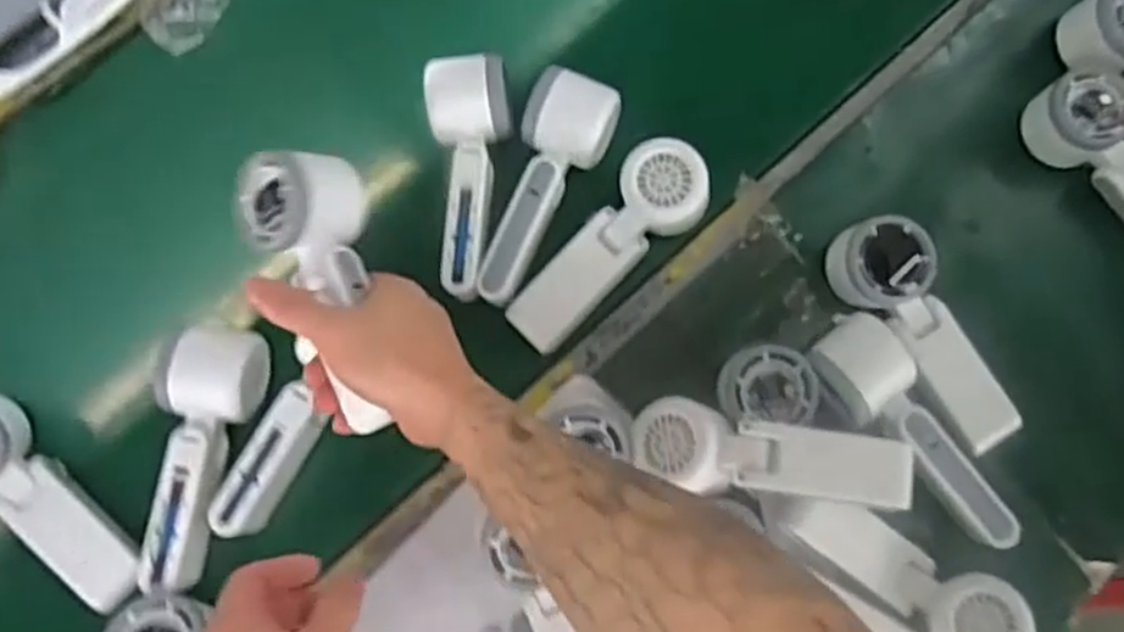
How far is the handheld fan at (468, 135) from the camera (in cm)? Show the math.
Endpoints: (449, 56), (471, 300)
True span: about 16.8 cm
Span in pixels = sqrt((471 - 449)^2 + (300 - 56)^2) = 245 px
Focal length: about 910 px
Depth = focal length * true span / span in pixels = 910 * 16.8 / 245 = 62.4 cm
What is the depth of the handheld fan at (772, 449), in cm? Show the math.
Endpoints: (630, 433), (912, 491)
True span: about 17.6 cm
Span in pixels = sqrt((912 - 630)^2 + (491 - 433)^2) = 288 px
Depth = focal length * true span / span in pixels = 910 * 17.6 / 288 = 55.6 cm
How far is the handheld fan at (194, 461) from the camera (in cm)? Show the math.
Endpoints: (232, 327), (140, 589)
True span: about 17.6 cm
Span in pixels = sqrt((232 - 140)^2 + (589 - 327)^2) = 278 px
Depth = focal length * true span / span in pixels = 910 * 17.6 / 278 = 57.6 cm
